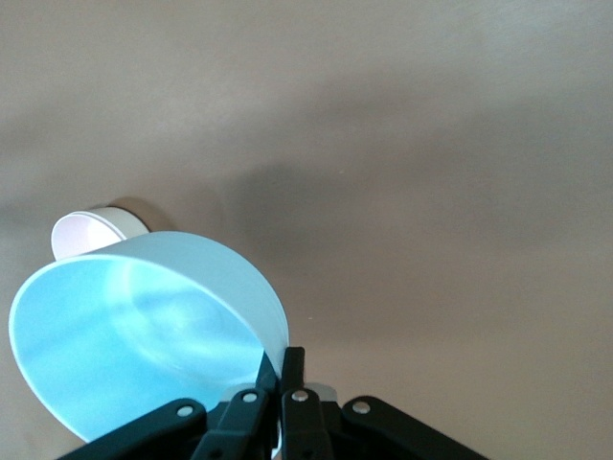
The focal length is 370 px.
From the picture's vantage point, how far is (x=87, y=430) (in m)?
0.166

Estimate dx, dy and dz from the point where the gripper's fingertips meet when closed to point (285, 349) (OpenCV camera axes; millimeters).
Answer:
(1, -10, -9)

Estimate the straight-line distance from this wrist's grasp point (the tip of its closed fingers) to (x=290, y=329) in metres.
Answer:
0.294

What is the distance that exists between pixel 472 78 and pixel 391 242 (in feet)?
0.522

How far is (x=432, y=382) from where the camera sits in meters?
0.417

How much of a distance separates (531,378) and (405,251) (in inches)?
7.38

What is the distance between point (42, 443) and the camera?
27.82 inches

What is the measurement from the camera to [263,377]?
0.435 ft

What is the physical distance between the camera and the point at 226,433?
93 mm

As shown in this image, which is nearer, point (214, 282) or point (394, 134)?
point (214, 282)

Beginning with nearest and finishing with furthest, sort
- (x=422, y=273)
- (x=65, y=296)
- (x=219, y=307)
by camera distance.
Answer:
(x=65, y=296) < (x=219, y=307) < (x=422, y=273)

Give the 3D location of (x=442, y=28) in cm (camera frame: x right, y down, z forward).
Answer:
(10.1, -15.4, 27.8)

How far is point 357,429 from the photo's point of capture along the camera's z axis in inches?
4.06

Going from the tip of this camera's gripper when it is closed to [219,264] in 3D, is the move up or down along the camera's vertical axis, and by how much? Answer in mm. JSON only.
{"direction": "up", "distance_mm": 47}

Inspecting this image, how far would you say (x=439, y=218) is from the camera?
1.111ft

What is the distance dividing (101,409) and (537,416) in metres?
0.422

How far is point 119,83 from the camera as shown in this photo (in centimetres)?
38.5

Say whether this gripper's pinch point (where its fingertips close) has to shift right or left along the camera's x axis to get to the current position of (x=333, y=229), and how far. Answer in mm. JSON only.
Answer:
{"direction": "right", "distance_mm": 36}

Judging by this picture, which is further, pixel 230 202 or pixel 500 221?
pixel 230 202

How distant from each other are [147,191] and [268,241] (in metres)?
0.155

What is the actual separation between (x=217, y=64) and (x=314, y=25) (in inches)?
3.91

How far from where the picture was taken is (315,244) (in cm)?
39.3

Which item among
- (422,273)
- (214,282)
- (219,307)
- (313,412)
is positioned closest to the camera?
(313,412)

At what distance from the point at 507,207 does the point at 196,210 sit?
1.036 feet

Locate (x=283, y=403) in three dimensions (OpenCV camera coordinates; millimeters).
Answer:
(-8, 53, 114)

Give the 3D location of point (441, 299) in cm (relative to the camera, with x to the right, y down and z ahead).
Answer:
(13.3, 6.8, 37.2)
